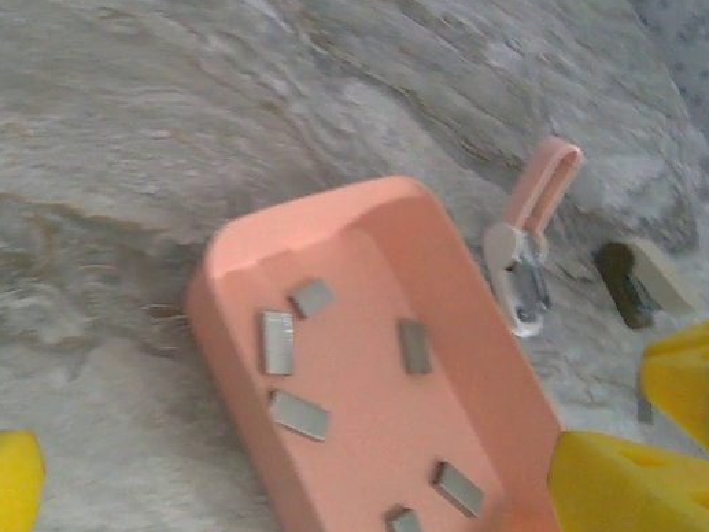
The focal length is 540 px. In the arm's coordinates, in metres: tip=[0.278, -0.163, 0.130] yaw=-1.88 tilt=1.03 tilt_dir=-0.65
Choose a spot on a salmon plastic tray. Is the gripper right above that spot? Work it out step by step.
Salmon plastic tray: at (392, 413)
Where the gripper would land: (128, 503)
Offset right in the image ≈ 0.114 m
Offset up in the image ≈ 0.043 m
Image right, in the arm's axes = (cos(yaw), sin(yaw)) = (cos(-1.88), sin(-1.88)) = (-0.304, -0.953)
Image up, in the arm's axes = (-sin(yaw), cos(yaw)) = (0.953, -0.304)
Move = offset right * image right + offset up * image up = 0.114 * (-0.304, -0.953) + 0.043 * (0.953, -0.304) = (0.006, -0.122) m
New position = tip + move = (0.278, -0.163) + (0.006, -0.122) = (0.284, -0.285) m
Length of the move = sqrt(0.006^2 + (-0.122)^2) = 0.122 m
Lined up (within 0.02 m)? 0.122 >= 0.02, so no
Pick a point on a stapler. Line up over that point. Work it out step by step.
Stapler: at (645, 283)
Where the gripper would land: (128, 503)
Offset right in the image ≈ 0.327 m
Offset up in the image ≈ 0.150 m
Image right, in the arm's axes = (cos(yaw), sin(yaw)) = (cos(-1.88), sin(-1.88)) = (-0.304, -0.953)
Image up, in the arm's axes = (-sin(yaw), cos(yaw)) = (0.953, -0.304)
Move = offset right * image right + offset up * image up = 0.327 * (-0.304, -0.953) + 0.150 * (0.953, -0.304) = (0.044, -0.357) m
New position = tip + move = (0.278, -0.163) + (0.044, -0.357) = (0.322, -0.520) m
Length of the move = sqrt(0.044^2 + (-0.357)^2) = 0.360 m
Lined up already (within 0.02 m)? 0.360 >= 0.02, so no
